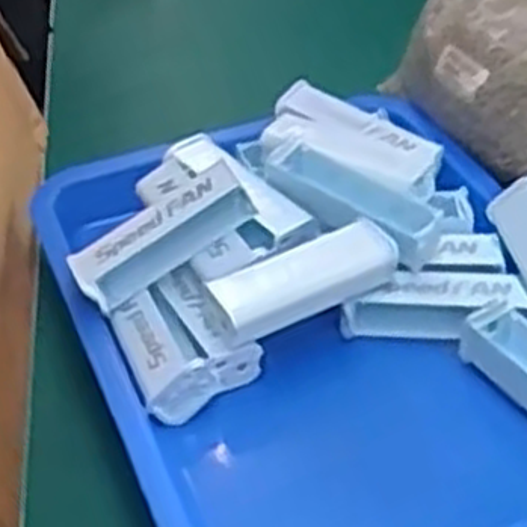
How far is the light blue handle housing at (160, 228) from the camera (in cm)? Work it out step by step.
Opposite edges: (79, 290), (241, 185)
True size: about 10.3 cm
Size in pixels = sqrt((241 - 79)^2 + (290 - 185)^2) = 193 px
Focal length: about 1090 px
Depth = focal length * true size / size in pixels = 1090 * 10.3 / 193 = 58.2 cm
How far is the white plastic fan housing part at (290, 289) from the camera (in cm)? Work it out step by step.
Opposite edges: (218, 316), (395, 243)
True size: about 9.9 cm
Size in pixels = sqrt((395 - 218)^2 + (316 - 243)^2) = 191 px
Depth = focal length * true size / size in pixels = 1090 * 9.9 / 191 = 56.5 cm
